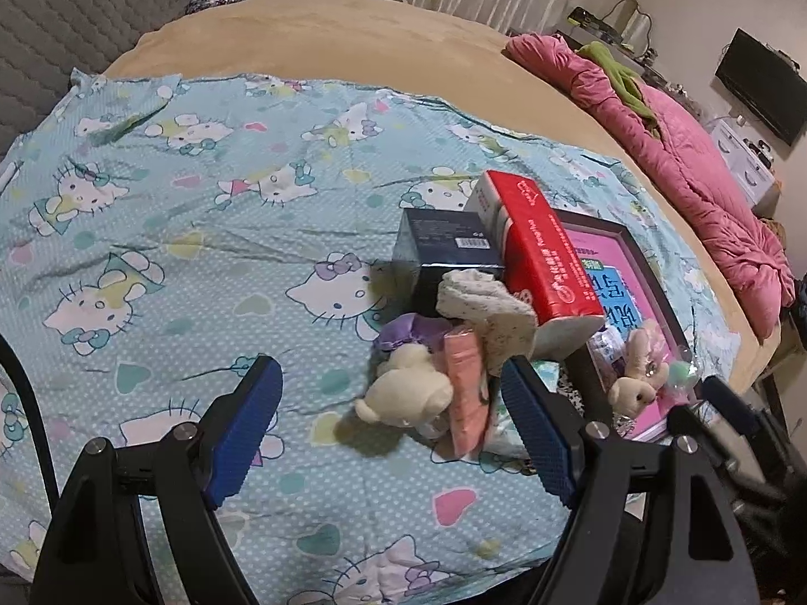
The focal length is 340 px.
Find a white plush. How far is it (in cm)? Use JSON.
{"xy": [408, 394], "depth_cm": 19.9}
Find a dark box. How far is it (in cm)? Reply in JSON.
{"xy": [436, 242], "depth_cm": 27.8}
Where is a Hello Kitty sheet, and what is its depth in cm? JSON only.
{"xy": [174, 229], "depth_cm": 27.8}
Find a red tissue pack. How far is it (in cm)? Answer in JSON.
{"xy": [544, 272], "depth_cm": 25.3}
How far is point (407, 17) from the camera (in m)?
1.084
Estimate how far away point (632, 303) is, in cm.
39.1
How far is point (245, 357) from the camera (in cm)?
23.2
